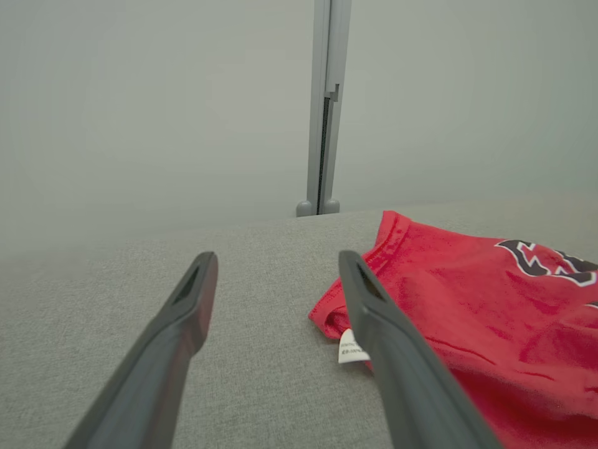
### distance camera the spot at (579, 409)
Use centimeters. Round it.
About 15 cm.

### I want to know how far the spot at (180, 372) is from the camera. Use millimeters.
About 68 mm.

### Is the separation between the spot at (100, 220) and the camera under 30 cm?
No.

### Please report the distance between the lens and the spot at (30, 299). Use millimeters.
About 273 mm.

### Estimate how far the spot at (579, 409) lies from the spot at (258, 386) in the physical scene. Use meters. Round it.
About 0.18 m.

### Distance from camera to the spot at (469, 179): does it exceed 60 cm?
Yes.

